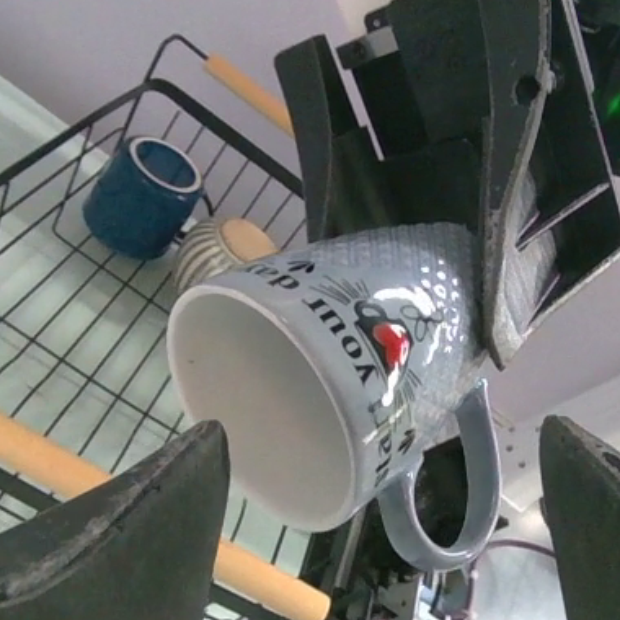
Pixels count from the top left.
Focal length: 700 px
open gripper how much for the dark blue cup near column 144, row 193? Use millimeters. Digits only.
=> 86
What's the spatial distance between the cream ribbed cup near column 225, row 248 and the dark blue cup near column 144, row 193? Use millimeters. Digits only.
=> 86
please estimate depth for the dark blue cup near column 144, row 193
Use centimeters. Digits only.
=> 62.6
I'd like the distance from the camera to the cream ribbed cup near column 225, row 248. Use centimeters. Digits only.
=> 64.7
